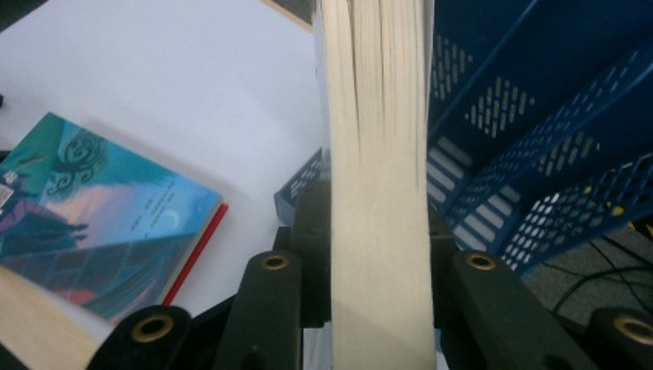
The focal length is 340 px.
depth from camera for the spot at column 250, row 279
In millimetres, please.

66 millimetres

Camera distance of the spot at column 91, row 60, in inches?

19.1 inches

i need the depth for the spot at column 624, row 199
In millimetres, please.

285 millimetres

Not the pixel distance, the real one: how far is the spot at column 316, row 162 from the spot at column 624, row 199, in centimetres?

28.6 centimetres

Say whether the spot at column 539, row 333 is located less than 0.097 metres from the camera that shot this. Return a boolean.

true

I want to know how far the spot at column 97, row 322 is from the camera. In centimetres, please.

37.9 centimetres

